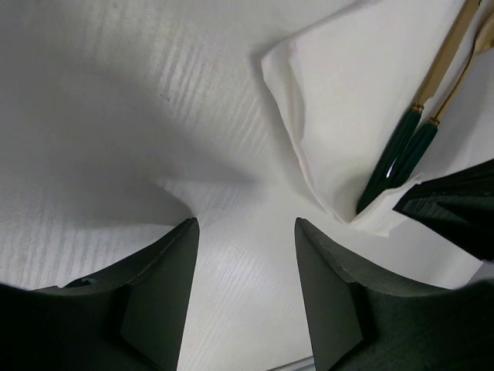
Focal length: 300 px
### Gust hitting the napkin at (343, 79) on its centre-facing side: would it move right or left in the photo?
Right.

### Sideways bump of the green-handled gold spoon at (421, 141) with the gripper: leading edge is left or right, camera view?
Right.

